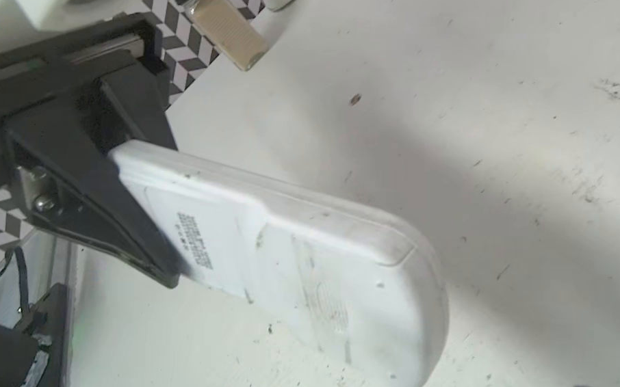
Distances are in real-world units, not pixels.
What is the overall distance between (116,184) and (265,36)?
0.42 m

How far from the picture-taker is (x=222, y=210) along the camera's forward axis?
152 mm

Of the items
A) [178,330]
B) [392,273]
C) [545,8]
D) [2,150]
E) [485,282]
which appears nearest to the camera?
[392,273]

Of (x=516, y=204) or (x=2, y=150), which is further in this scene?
(x=516, y=204)

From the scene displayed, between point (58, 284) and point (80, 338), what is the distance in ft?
0.34

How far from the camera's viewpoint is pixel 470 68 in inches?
11.67

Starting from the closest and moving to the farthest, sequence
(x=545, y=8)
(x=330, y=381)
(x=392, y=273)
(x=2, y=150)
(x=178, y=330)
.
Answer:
(x=392, y=273) < (x=2, y=150) < (x=330, y=381) < (x=545, y=8) < (x=178, y=330)

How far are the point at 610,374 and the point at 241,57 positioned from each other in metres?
0.47

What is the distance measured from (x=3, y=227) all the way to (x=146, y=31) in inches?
22.70

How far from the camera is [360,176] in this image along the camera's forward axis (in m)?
0.31

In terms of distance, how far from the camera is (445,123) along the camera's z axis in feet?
0.93

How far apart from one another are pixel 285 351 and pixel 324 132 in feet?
0.53

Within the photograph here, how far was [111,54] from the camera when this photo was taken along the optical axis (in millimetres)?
208

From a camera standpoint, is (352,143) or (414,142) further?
(352,143)

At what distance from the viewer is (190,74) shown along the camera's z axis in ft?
2.27

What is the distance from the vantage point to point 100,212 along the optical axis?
0.21 m

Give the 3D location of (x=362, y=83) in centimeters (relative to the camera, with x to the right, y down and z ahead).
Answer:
(4.7, -8.5, 37.0)

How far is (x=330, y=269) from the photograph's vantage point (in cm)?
12.7

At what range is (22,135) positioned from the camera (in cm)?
17.8

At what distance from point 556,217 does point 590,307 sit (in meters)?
0.04

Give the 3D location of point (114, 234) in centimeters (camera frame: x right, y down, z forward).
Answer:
(-7.7, 1.5, 20.1)

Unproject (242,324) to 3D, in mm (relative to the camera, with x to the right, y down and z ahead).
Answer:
(-40, 79, 312)

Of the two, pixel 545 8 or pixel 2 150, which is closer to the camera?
pixel 2 150
